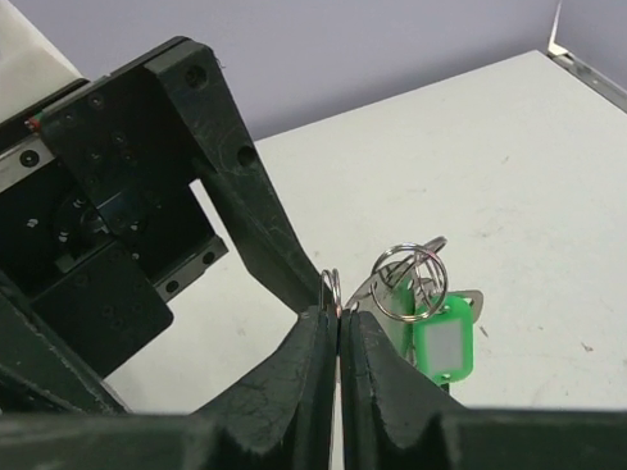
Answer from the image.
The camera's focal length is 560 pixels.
1. Please determine how far apart pixel x=231, y=186 and pixel x=366, y=187 are. Give it in millimetres. Roughly is fine.
~482mm
2. Pixel x=231, y=186 is how far from the camera (millimetres)? Roughly is fine.
~199mm
3. Can you estimate how far pixel x=103, y=65 is from pixel x=619, y=53 (millimetres)? Roughly is fine.
~673mm
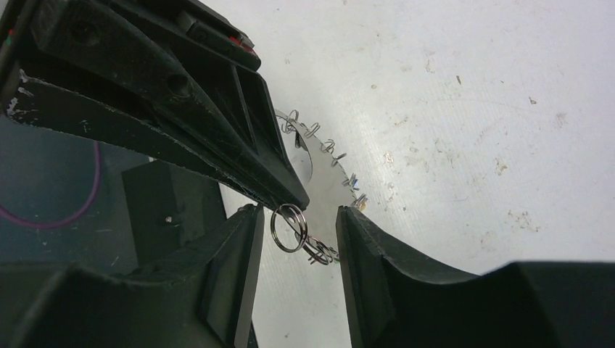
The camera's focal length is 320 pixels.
4. Please determine how far apart pixel x=225, y=212 and pixel x=416, y=216 are. Give it in millimetres. Roughly is fine.
~245mm
5. Pixel x=598, y=140 is how far from the camera (millimetres)? Roughly is fine.
~375mm
6. Can you estimate how far pixel x=22, y=227 is from pixel x=277, y=278 (millimetres)? Roughly is fine.
~391mm
